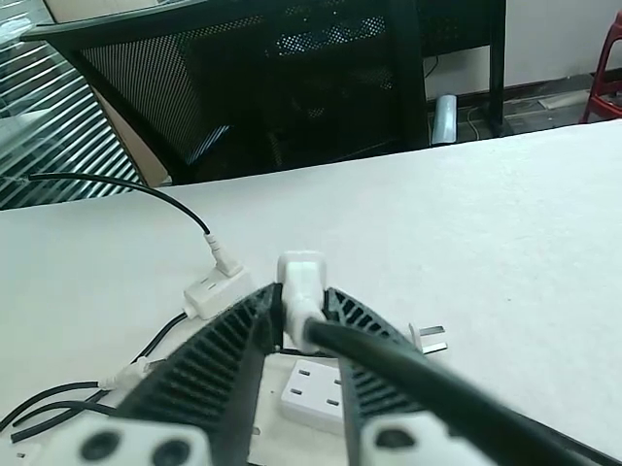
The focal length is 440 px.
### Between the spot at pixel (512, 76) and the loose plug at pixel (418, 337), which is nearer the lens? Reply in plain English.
Should be the loose plug at pixel (418, 337).

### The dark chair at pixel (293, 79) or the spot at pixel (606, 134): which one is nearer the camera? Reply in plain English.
The spot at pixel (606, 134), by the look of it.

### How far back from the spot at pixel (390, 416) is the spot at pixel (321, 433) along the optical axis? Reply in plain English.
Approximately 6.4in.

